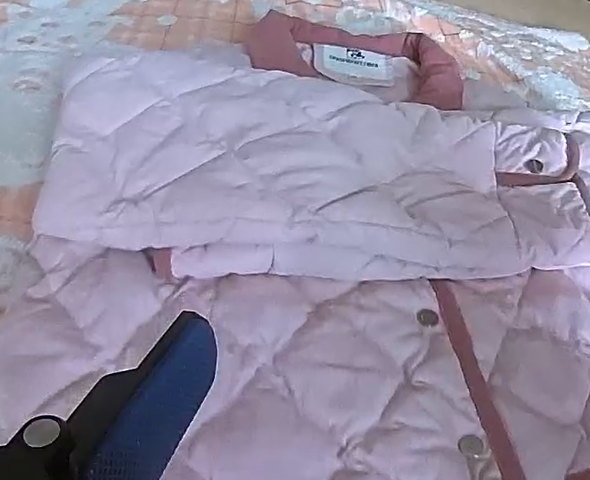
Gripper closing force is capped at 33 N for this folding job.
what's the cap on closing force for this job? The closing force is capped at 33 N.
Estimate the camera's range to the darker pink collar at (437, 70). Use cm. 54.7 cm
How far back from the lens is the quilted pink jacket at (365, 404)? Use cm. 30.6 cm
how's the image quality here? It's evenly lit but a bit soft, with fine detail smeared.
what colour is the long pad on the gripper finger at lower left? dark blue
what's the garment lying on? a patterned fabric cover
